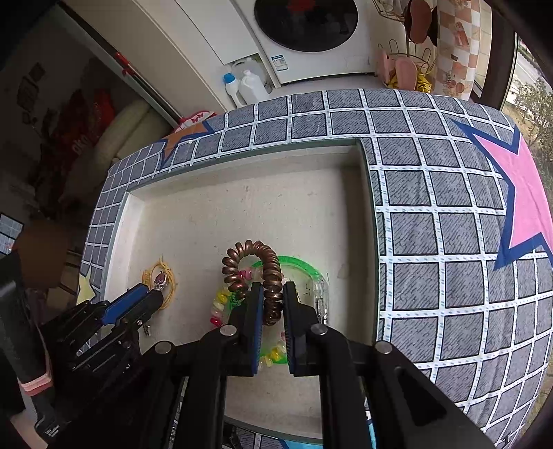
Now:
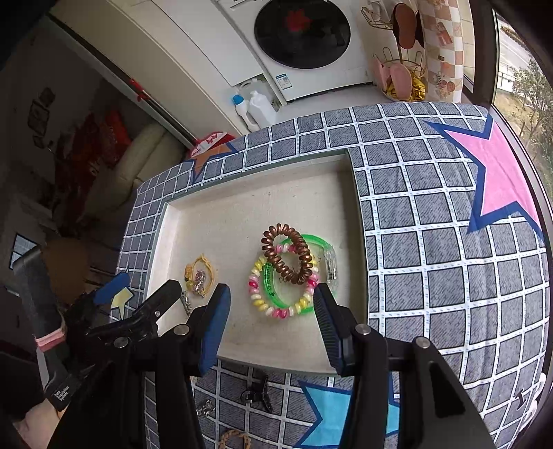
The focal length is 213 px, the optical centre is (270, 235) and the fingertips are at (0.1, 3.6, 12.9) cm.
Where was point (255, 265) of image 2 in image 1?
[218, 295]
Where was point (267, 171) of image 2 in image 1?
[248, 159]
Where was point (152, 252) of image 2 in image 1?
[109, 248]
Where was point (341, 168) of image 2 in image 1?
[347, 163]
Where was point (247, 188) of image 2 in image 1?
[222, 179]
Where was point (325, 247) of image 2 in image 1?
[314, 276]
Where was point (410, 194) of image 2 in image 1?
[434, 210]
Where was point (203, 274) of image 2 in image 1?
[162, 283]
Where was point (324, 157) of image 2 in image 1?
[325, 146]
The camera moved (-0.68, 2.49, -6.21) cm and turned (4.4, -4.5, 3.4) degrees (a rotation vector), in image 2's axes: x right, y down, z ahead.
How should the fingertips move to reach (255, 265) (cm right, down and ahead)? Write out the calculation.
Match in image 1: (218, 295)
Lens distortion: small
Corrected for the turn = (218, 295) rotated by (-4.4, 4.5, -3.4) degrees = (238, 315)
Disparity in y = 315 − 265 = 50 px
Pixels from centre = 315 − 235 = 80 px
Depth = (focal length × move down − pixels from centre × move ahead) ÷ disparity = (213 × 2.49 − 80 × (-6.21)) ÷ 50 = (530.37 − (-496.8)) ÷ 50 = 1027.17 ÷ 50 = 20.5 cm
Right of the camera = (x − centre x) × depth ÷ focal length = (255 − 270) × 20.5 ÷ 213 = -1.4 cm
Down from the camera = (y − centre y) × depth ÷ focal length = (265 − 235) × 20.5 ÷ 213 = 2.9 cm
From the fingertips = (right, down, depth) − fingertips = (-1.4, 2.9, 20.5) − (0.1, 3.6, 12.9) = (-1.5, -0.7, 7.6) cm
Would closing now pinch that exact spot? no
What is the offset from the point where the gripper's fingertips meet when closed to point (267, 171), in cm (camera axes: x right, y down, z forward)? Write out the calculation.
Match in image 1: (248, 159)
Lens distortion: small
Corrected for the turn = (248, 159) rotated by (-4.4, 4.5, -3.4) degrees = (261, 178)
Disparity in y = 178 − 171 = 7 px, too small to triangulate
Depth ≈ 24.7 cm
Right of the camera ≈ -0.4 cm
Down from the camera ≈ -7.7 cm
From the fingertips = (right, down, depth) − fingertips = (-0.4, -7.7, 24.7) − (0.1, 3.6, 12.9) = (-0.5, -11.3, 11.8) cm
Would closing now pinch that exact spot? no
